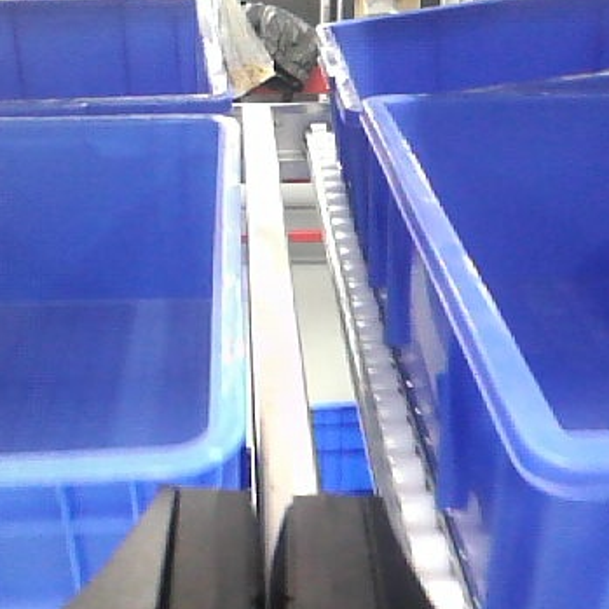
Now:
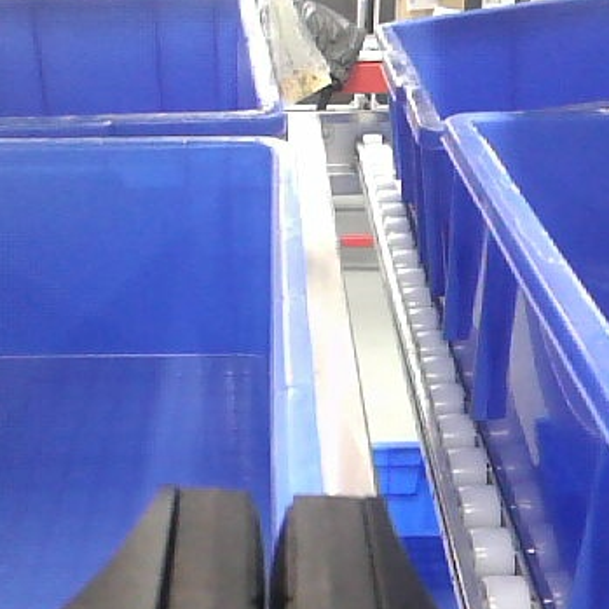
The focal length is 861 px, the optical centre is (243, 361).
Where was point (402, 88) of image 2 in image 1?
[334, 77]
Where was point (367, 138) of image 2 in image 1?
[314, 127]
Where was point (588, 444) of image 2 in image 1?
[446, 331]
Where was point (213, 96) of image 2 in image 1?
[173, 83]
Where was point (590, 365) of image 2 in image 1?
[441, 269]
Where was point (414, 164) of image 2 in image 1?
[342, 142]
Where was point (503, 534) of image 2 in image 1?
[407, 430]
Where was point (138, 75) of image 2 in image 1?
[108, 70]
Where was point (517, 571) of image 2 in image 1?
[416, 456]
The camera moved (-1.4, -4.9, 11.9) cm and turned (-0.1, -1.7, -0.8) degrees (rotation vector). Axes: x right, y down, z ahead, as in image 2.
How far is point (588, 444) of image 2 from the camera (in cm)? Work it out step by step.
In image 1: (446, 331)
Lens distortion: small
With the camera's turn undone = (446, 331) rotated by (0.1, 1.7, 0.8) degrees = (474, 332)
Disparity in x = 474 - 588 = -114 px
Pixels from centre = 474 - 243 = 231 px
Depth = (focal length · move right - pixels from centre · move ahead) / disparity = (861 · (-1.4) - 231 · 11.9) / (-114) = (-1205.4 - 2748.9) / (-114) = -3954.3 / (-114) = 34.7 cm
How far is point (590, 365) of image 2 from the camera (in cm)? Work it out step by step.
In image 1: (441, 269)
Lens distortion: small
With the camera's turn undone = (441, 269) rotated by (0.1, 1.7, 0.8) degrees = (469, 270)
Disparity in x = 469 - 590 = -121 px
Pixels from centre = 469 - 243 = 226 px
Depth = (focal length · move right - pixels from centre · move ahead) / disparity = (861 · (-1.4) - 226 · 11.9) / (-121) = (-1205.4 - 2689.4) / (-121) = -3894.8 / (-121) = 32.2 cm
